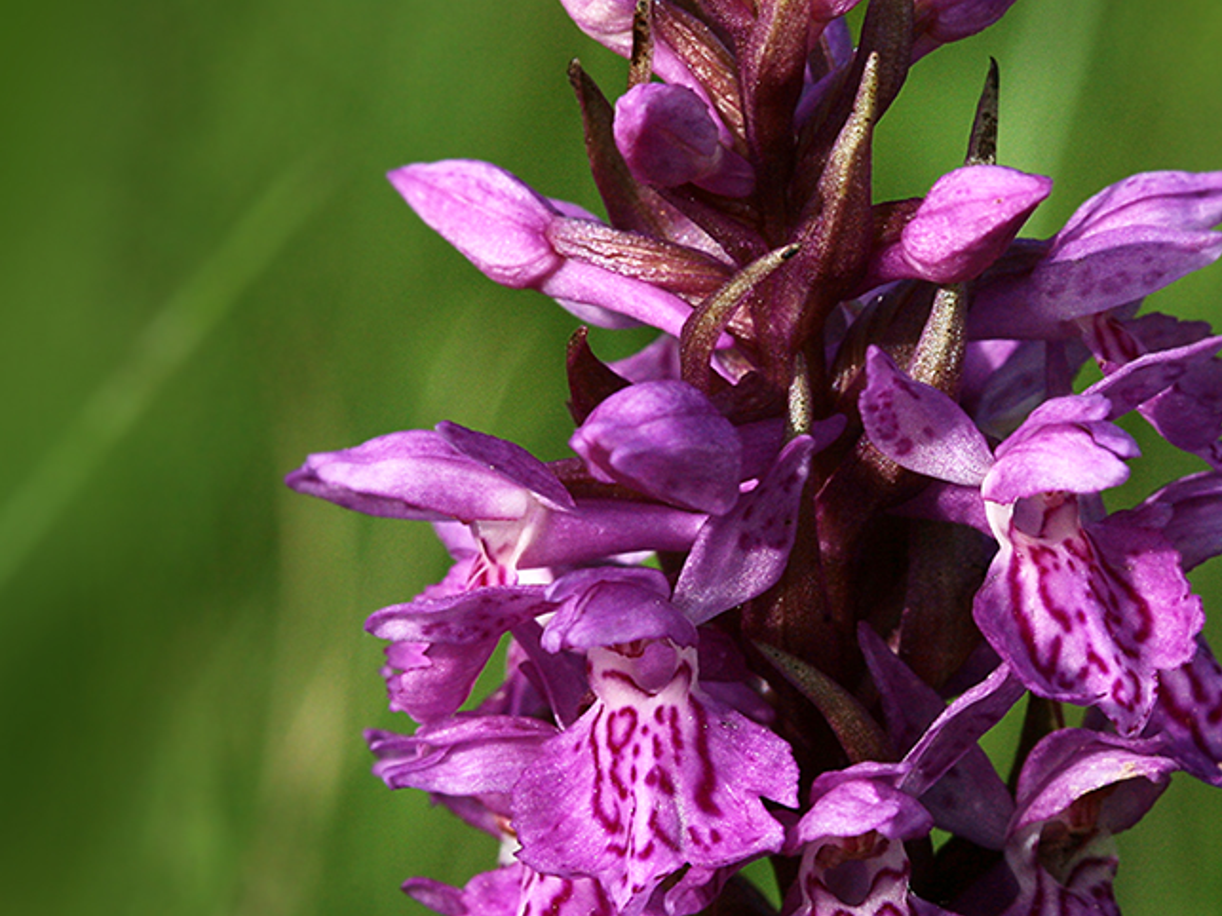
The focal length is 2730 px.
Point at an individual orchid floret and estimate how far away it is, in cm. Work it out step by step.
Pixel: (1048, 538)
Edge pixels: (877, 348), (1154, 698)
Size in pixels = √((1154 - 877)² + (698 - 348)²) = 446 px
Real size ≈ 1.9 cm
Depth = focal length × real size / size in pixels = 2730 × 1.9 / 446 = 11.6 cm
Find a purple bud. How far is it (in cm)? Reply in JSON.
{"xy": [962, 225], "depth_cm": 11.5}
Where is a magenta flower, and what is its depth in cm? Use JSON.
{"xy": [802, 567], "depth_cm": 11.8}
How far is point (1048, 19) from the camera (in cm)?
16.8
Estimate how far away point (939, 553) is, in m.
0.12
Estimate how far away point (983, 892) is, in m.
0.13
